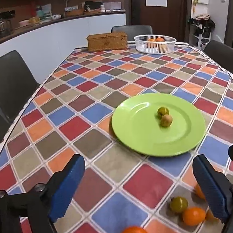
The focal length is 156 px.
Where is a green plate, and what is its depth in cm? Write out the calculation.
Pixel: (140, 129)
Endpoints: (111, 124), (206, 124)
Size in the image = 206 - 111 = 95 px
Physical size ~ 22.0 cm
Distance = focal length * physical size / size in the image = 156 * 22.0 / 95 = 36.1 cm
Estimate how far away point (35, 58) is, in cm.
116.3
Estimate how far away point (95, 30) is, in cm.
170.3
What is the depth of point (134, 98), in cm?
42.7
